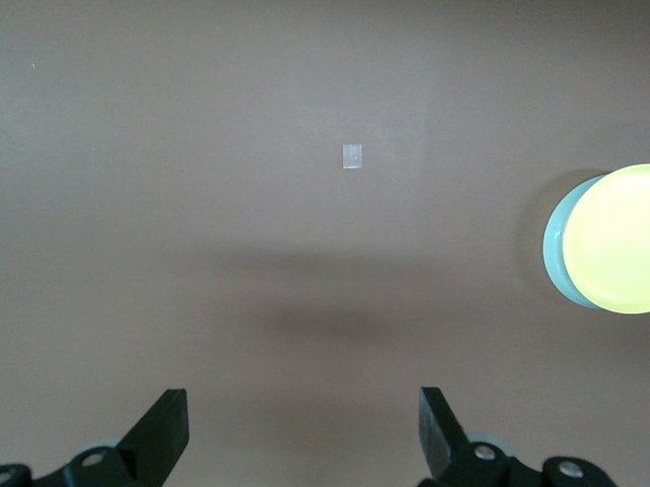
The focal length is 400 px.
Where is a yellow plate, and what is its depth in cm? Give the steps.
Position in the image: (605, 244)
Endpoints: (606, 176), (606, 308)
Apparent size = 308 - 176 = 132 px
True size ≈ 16.4 cm
Distance = focal length × true size / apparent size = 400 × 16.4 / 132 = 49.7 cm
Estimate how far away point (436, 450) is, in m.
0.13
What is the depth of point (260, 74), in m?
0.49
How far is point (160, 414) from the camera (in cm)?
12.9
